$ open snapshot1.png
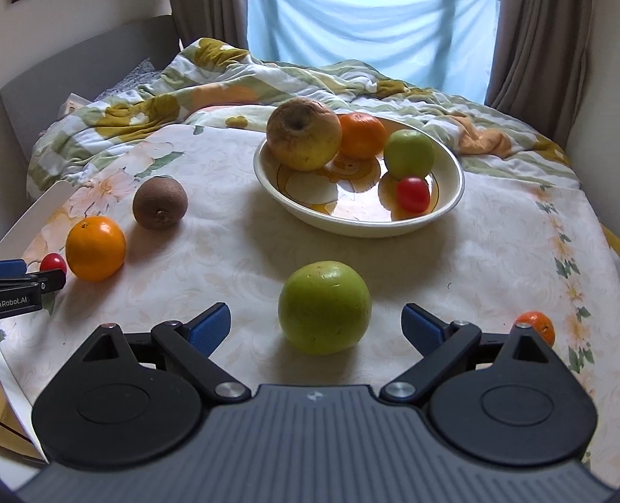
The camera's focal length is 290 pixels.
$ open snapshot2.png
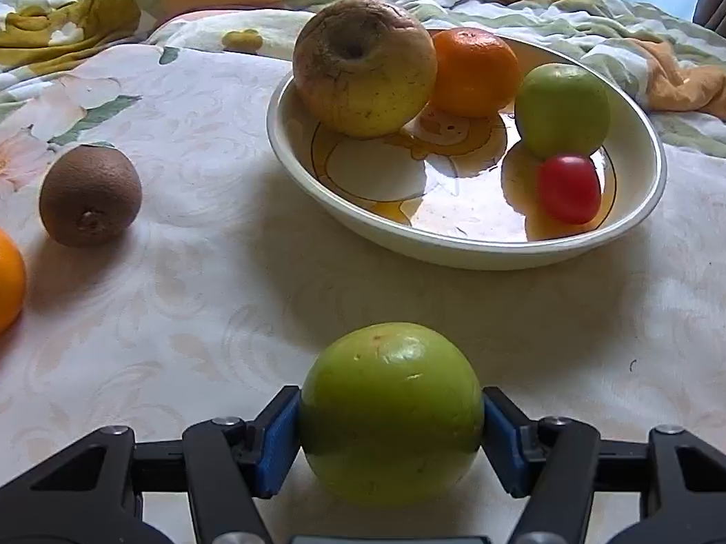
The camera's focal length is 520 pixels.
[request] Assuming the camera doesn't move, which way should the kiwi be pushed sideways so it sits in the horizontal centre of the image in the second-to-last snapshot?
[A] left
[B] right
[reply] B
